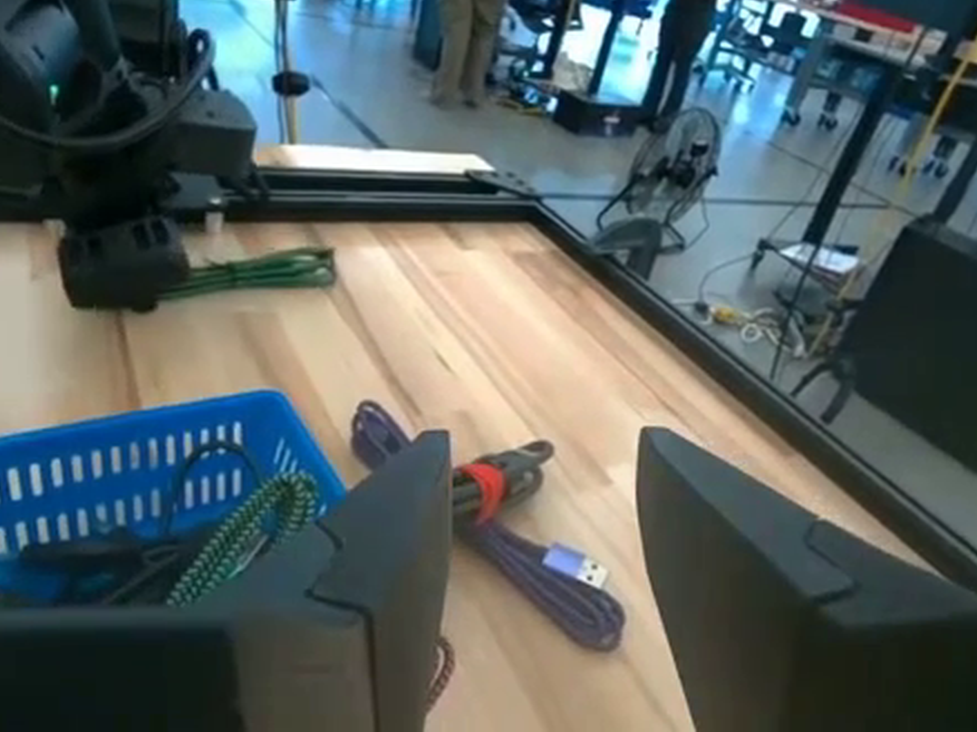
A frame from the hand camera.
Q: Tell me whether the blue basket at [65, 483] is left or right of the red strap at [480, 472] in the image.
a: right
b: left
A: b
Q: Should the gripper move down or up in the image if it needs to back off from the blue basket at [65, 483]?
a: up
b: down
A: a
